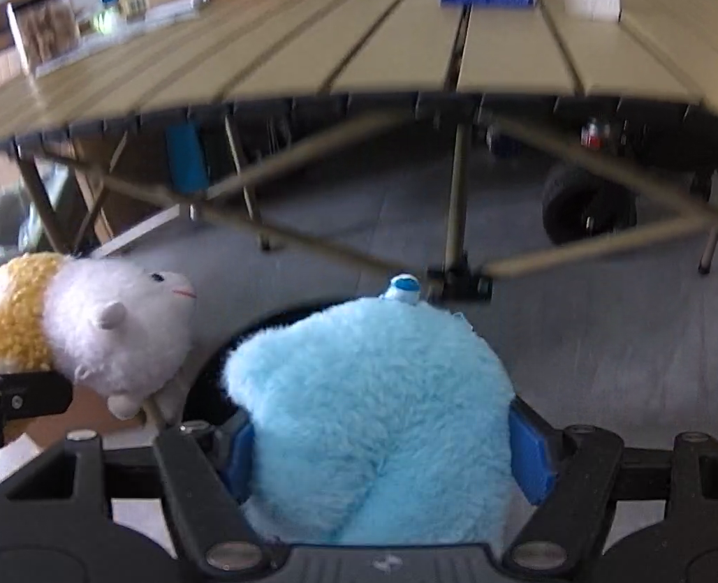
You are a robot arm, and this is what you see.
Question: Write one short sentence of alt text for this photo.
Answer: A gripper holds a fluffy plush toy in front of a slatted table.

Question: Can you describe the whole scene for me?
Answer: A black gripper with blue pads holds a fluffy light blue plush in the foreground, and a white plush with a curly yellow part is off to the left. Behind them is a tan slatted table with crossed legs on a gray floor. A black wheel is visible beneath the table on the right.

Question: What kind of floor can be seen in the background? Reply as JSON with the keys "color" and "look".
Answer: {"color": "gray", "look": "smooth and hard"}

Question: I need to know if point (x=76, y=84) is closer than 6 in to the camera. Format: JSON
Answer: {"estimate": false}

